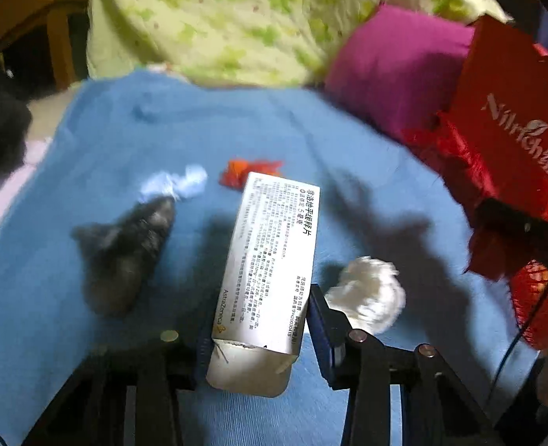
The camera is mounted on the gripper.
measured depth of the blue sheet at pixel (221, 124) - 38.4 centimetres.
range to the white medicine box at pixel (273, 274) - 10.9 centimetres.
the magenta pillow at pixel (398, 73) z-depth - 35.1 centimetres.
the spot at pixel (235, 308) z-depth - 9.7 centimetres.
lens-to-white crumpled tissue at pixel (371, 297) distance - 14.6 centimetres.
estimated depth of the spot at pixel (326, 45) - 66.1 centimetres.
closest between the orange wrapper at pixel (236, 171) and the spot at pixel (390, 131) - The orange wrapper at pixel (236, 171).
